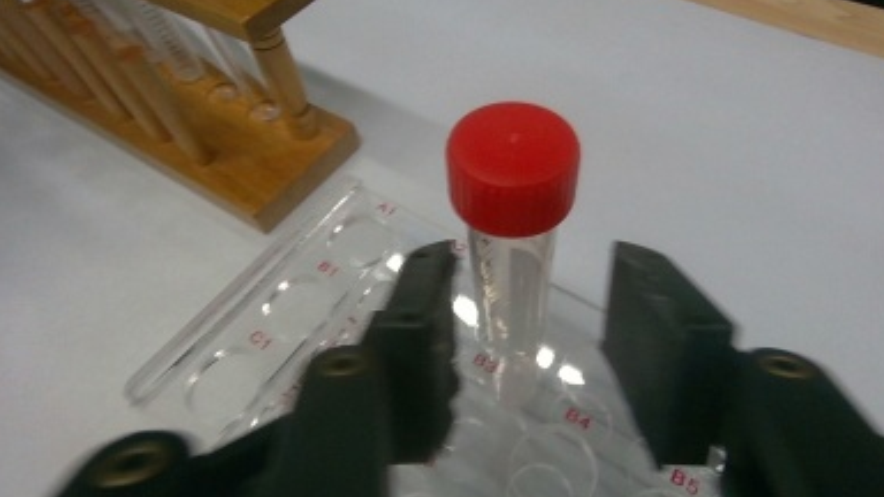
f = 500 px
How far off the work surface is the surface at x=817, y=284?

0.0 cm.

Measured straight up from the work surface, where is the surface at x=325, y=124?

1.6 cm.

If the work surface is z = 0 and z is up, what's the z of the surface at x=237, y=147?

1.6 cm.

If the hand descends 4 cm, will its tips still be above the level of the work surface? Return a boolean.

True.

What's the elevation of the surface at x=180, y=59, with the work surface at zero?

2.7 cm.

